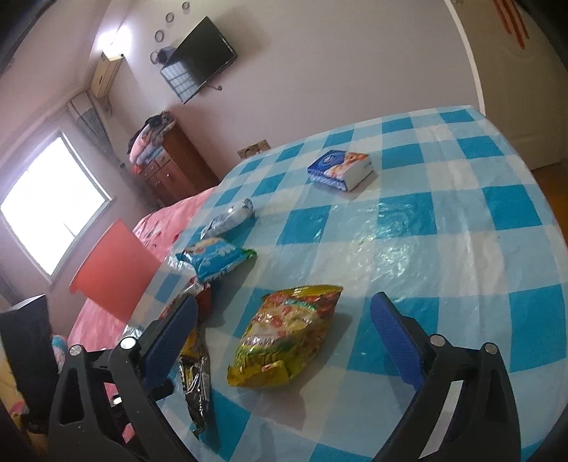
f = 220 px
Please report the distance between the lens and pixel (175, 335). In centimetres, please. Leave out the unit.
8.0

What's the z-distance of pixel (397, 300) from the camera in centimetres? Leave out the unit.
13.7

How long would a straight line from pixel (342, 138) to pixel (356, 412) be in centimetres? Leave out the unit.
39.7

At what distance from the camera does pixel (399, 398) appear in centimetres? Leave out the unit.
9.0

